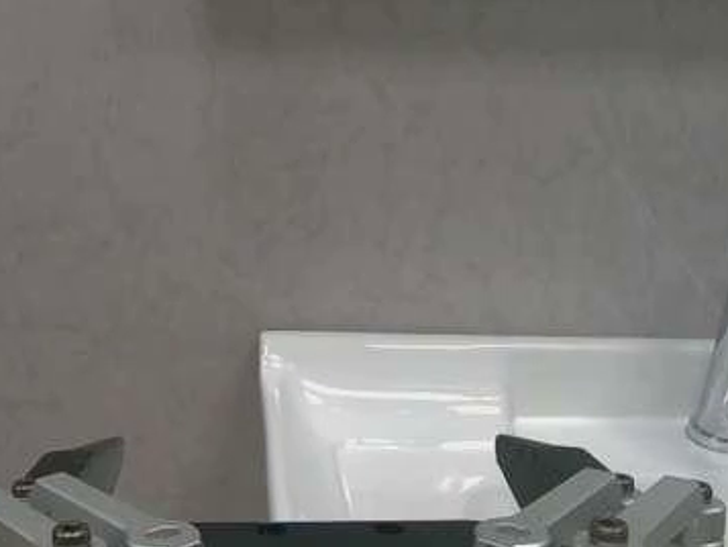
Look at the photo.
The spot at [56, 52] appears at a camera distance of 60.4 cm.
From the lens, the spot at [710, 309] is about 75.4 cm away.
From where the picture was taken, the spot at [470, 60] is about 65.9 cm away.
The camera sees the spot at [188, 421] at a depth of 70.3 cm.
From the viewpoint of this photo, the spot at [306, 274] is 68.4 cm away.
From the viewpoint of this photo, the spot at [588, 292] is 73.0 cm away.
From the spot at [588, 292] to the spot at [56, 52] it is 49.3 cm.
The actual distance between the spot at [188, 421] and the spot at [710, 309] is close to 47.7 cm.
